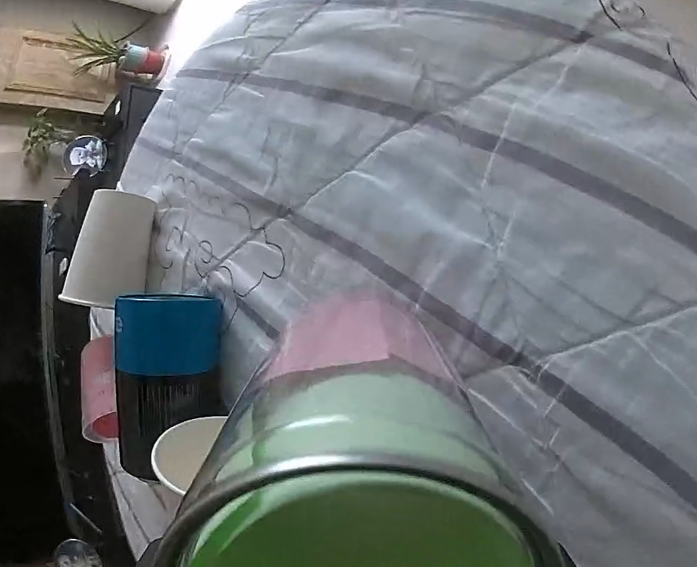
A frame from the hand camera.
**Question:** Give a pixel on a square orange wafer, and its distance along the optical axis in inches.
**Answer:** can't see any square orange wafer

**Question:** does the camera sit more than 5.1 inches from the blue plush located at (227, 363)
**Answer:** no blue plush in view

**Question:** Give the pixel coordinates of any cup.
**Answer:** (361, 526)

